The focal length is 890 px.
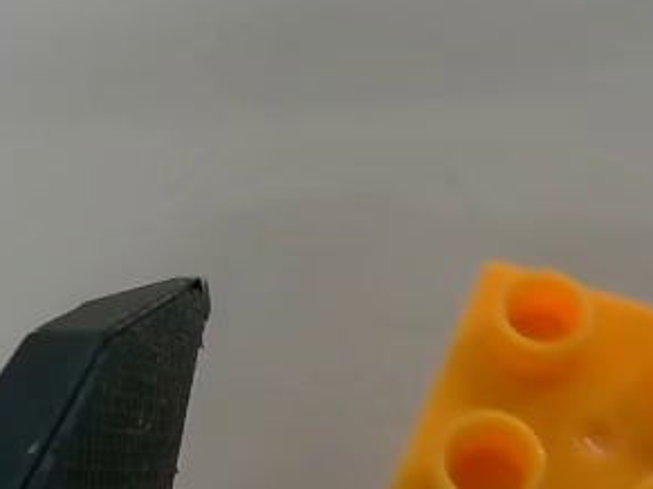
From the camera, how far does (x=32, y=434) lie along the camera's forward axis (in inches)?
2.59

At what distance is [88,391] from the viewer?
7.0 cm

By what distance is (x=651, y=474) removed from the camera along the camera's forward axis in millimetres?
84

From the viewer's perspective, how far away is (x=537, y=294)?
3.82 inches

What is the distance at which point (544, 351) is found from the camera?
0.300ft

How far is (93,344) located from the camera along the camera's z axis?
0.08 meters

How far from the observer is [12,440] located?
66 millimetres

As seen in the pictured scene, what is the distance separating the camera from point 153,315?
0.286 ft

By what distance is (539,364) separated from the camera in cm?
9.1
